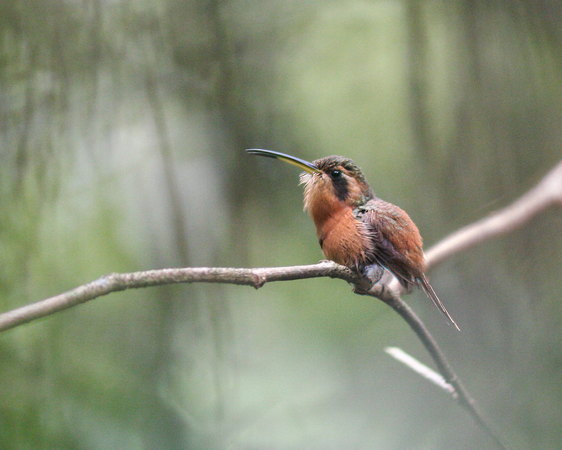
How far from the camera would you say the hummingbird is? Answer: around 15.2 cm
